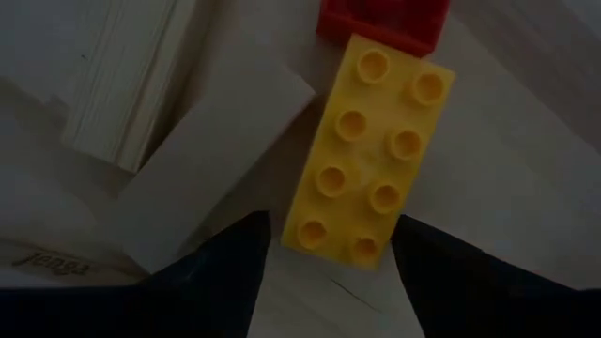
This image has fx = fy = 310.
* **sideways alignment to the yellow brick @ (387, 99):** 1 centimetre right
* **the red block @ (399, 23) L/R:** right
